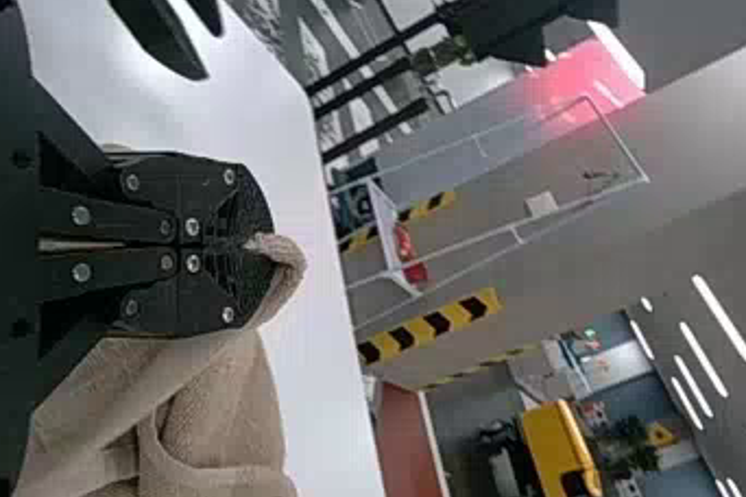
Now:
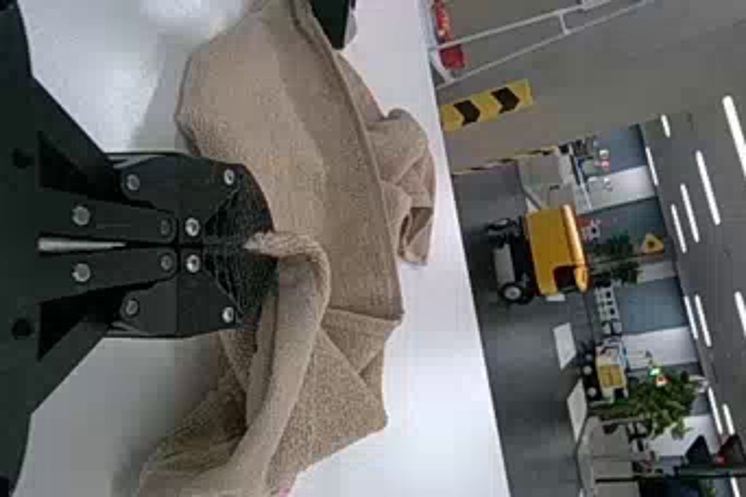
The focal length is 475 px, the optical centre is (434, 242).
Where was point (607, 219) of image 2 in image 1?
[609, 400]
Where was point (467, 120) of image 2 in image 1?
[439, 331]
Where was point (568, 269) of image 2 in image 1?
[576, 475]
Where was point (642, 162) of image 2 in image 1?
[631, 336]
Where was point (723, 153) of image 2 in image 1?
[706, 324]
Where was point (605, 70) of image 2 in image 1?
[566, 272]
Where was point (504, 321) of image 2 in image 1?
out of view
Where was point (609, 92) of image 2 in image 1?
[576, 290]
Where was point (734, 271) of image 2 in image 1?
out of view
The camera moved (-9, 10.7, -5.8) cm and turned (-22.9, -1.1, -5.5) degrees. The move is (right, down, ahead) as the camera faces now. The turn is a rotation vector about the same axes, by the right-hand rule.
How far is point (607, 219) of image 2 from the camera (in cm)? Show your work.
In image 1: (609, 400)
Lens distortion: small
Corrected for the turn = (609, 400) rotated by (22.9, 1.1, 5.5) degrees = (603, 221)
Shift in x = 603 - 607 = -4 px, too small to triangulate
Depth by eye ~ 1396.8 cm
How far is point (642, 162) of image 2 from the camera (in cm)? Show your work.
In image 1: (631, 336)
Lens distortion: small
Corrected for the turn = (631, 336) rotated by (22.9, 1.1, 5.5) degrees = (640, 163)
Shift in x = 640 - 642 = -2 px, too small to triangulate
Depth by eye ~ 1357.1 cm
